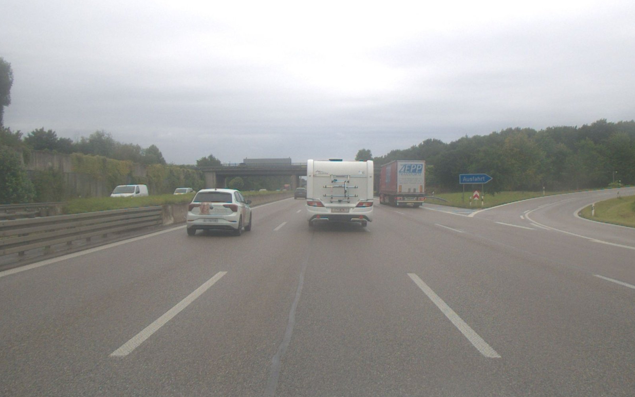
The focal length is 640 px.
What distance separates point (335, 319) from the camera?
766 centimetres

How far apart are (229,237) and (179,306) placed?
10613 millimetres

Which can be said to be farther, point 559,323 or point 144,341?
point 559,323

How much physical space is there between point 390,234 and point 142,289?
1339 centimetres

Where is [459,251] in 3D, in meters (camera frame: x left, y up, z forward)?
(-3.55, -1.27, 15.91)

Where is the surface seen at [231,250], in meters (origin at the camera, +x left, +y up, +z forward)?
(2.15, -1.23, 16.11)

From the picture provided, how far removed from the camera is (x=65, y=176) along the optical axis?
3146 inches

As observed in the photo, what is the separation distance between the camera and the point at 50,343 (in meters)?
6.43

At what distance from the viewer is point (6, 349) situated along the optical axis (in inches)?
243

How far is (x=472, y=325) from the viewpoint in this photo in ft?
23.9

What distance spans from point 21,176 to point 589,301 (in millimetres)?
67144

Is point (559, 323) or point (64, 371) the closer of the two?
point (64, 371)

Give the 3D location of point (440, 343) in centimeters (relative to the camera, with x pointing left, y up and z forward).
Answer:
(-125, -140, 649)

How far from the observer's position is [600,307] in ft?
27.8

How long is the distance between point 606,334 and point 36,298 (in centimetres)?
730

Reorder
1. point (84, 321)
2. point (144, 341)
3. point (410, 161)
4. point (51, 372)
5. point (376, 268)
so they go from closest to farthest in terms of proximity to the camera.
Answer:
point (51, 372) < point (144, 341) < point (84, 321) < point (376, 268) < point (410, 161)

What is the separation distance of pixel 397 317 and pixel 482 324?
1015mm

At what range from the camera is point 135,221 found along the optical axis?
21930 mm

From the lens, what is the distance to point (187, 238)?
63.8 ft

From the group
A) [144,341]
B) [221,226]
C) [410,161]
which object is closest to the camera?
[144,341]

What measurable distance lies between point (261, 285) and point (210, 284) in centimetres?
82

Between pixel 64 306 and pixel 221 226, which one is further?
pixel 221 226

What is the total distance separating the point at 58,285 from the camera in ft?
33.4
